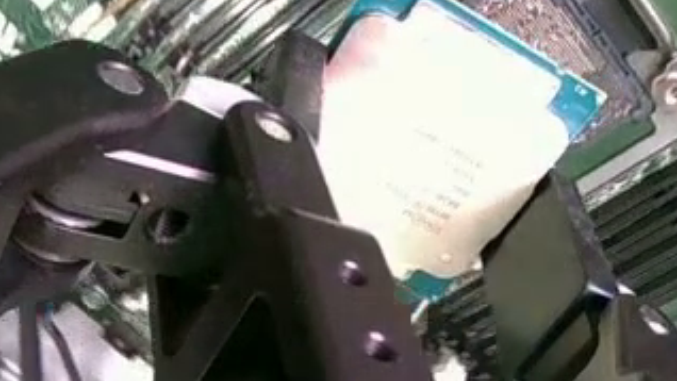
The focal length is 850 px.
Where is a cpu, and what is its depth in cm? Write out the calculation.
Pixel: (471, 116)
Opposite edges: (330, 57), (520, 205)
Size in pixels = √((520 - 330)² + (205 - 57)²) = 241 px
Actual size ≈ 4.4 cm
Distance = focal length × actual size / size in pixels = 850 × 4.4 / 241 = 15.5 cm
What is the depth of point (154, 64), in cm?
20.7
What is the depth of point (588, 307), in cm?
13.0
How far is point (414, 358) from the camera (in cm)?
8.3
